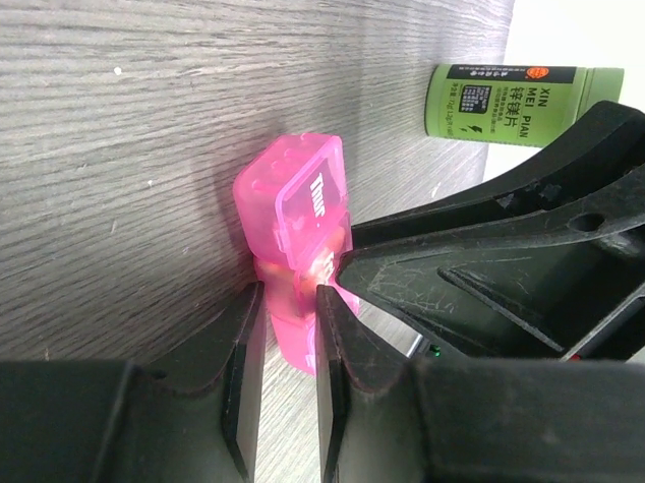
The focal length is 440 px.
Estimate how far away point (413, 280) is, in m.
0.150
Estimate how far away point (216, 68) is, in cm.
11.7
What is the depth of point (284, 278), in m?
0.137
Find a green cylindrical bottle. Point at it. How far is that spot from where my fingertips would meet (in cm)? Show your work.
Where the fingertips would meet: pixel (284, 294), depth ≈ 14.9 cm
Green cylindrical bottle: pixel (523, 89), depth ≈ 25.5 cm
Forward = object depth - fingertip depth = 25.5 - 14.9 = 10.6 cm
Right of the fingertips ≈ 13.8 cm
Down from the fingertips ≈ -10.6 cm
Straight-line distance = sqrt(forward^2 + right^2 + down^2) = sqrt(10.6^2 + 13.8^2 + (-10.6)^2) = 20.4 cm
